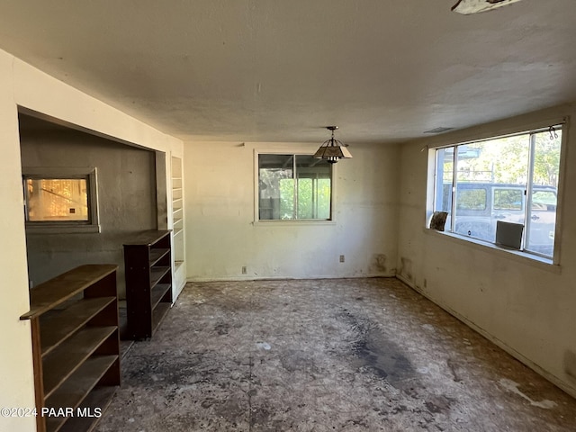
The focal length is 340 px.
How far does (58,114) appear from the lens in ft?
6.61

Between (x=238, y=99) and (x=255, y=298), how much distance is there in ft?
10.3

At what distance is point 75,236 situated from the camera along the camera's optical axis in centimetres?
449

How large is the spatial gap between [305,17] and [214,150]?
438 centimetres

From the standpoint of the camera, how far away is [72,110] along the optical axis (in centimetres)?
217

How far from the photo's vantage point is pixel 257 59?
1.69 meters

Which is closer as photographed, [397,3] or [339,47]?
[397,3]

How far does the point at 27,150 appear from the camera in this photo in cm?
428

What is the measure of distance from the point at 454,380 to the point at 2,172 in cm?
342

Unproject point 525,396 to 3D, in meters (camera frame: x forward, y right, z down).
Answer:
(2.64, 1.86, 1.41)

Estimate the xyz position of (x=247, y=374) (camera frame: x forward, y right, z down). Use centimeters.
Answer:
(293, -35, 138)

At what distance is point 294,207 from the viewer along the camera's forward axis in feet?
18.8

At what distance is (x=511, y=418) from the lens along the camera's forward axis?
239 centimetres

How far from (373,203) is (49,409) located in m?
4.99

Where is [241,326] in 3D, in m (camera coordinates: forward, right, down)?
(3.94, -0.54, 1.29)

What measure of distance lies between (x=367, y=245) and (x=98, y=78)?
15.9ft

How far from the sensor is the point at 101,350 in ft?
8.79

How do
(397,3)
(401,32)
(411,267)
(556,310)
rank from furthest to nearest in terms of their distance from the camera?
1. (411,267)
2. (556,310)
3. (401,32)
4. (397,3)

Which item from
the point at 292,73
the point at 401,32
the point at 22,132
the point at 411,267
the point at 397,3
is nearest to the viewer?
the point at 397,3

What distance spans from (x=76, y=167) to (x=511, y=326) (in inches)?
210

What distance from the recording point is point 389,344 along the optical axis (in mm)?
3506

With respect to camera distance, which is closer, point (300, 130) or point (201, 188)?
point (300, 130)

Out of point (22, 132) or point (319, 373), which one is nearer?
point (319, 373)
